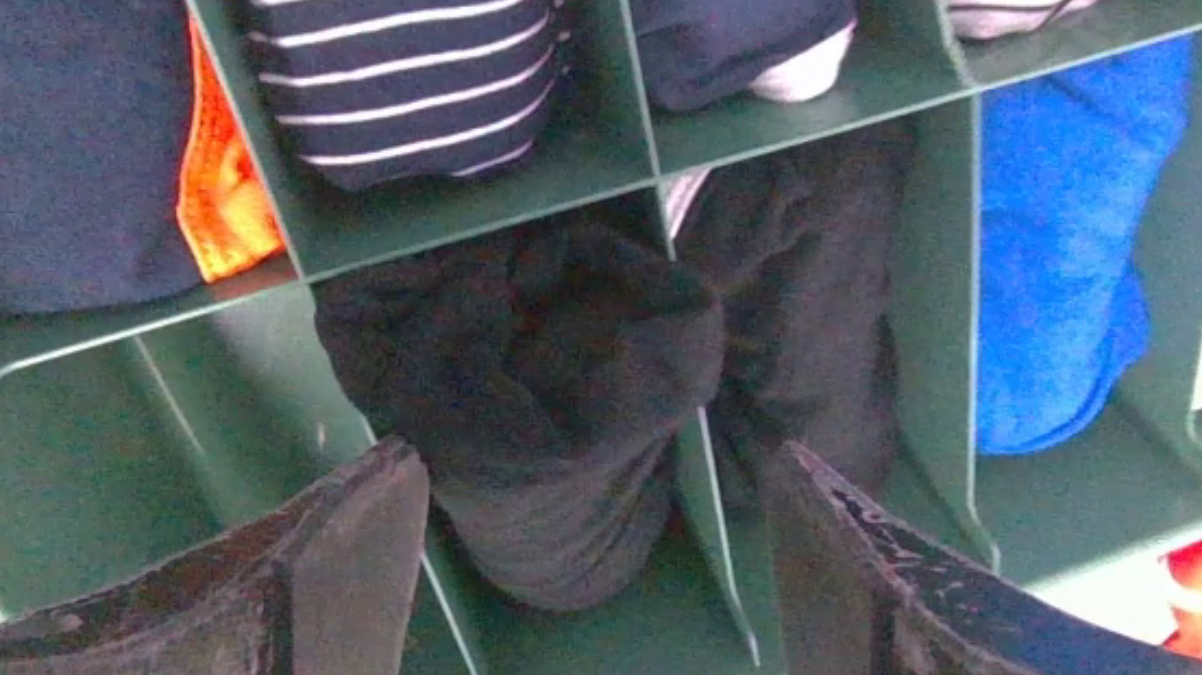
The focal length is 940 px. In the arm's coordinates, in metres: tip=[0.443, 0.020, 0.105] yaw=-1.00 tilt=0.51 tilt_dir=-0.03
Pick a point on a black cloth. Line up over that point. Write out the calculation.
Black cloth: at (521, 342)
Spot straight below the gripper: (590, 448)
Error right in the image ≈ -0.008 m
Error up in the image ≈ 0.012 m
Image right, in the arm's axes = (cos(yaw), sin(yaw)) = (cos(-1.00), sin(-1.00)) = (0.540, -0.841)
Image up, in the arm's axes = (-sin(yaw), cos(yaw)) = (0.841, 0.540)
Move = error right * image right + error up * image up = -0.008 * (0.540, -0.841) + 0.012 * (0.841, 0.540) = (0.006, 0.013) m
New position = tip + move = (0.443, 0.020) + (0.006, 0.013) = (0.449, 0.033) m
Length of the move = sqrt(0.006^2 + 0.013^2) = 0.014 m
Lined up already (within 0.02 m)? 0.014 < 0.02, so yes
